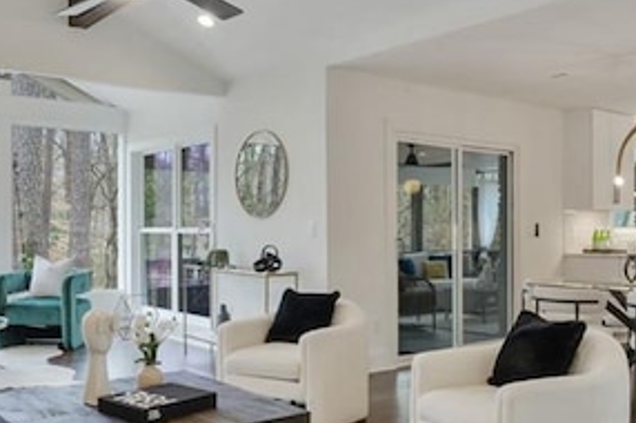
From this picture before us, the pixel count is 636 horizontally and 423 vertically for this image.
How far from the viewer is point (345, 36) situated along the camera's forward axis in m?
5.84

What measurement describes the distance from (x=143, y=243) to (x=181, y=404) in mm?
6038

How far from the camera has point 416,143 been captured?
265 inches

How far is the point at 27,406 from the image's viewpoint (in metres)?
3.04

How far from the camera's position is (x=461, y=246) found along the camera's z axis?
708 cm

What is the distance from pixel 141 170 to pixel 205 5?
17.5 feet

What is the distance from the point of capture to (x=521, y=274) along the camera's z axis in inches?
299

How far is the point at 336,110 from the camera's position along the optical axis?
614cm

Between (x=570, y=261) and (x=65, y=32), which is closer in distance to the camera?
(x=65, y=32)

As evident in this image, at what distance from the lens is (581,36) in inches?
206

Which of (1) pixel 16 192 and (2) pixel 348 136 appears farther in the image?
(1) pixel 16 192

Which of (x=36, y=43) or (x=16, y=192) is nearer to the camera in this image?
(x=36, y=43)

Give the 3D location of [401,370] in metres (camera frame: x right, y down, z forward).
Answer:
(0.69, 1.33, 6.26)

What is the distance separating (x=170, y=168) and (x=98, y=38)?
217cm

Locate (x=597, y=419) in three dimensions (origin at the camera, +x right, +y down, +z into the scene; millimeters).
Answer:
(1118, 836, 3047)

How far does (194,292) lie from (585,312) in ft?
13.4

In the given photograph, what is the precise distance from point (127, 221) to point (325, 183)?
12.2 feet

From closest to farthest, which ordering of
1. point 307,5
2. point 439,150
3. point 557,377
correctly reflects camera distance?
1. point 557,377
2. point 307,5
3. point 439,150

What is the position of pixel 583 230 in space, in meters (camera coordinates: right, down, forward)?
(2.88, 0.21, 8.25)

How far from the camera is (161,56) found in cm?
679

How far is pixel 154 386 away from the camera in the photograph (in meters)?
3.27

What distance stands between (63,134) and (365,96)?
4004 mm

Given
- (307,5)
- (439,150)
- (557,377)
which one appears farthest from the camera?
(439,150)
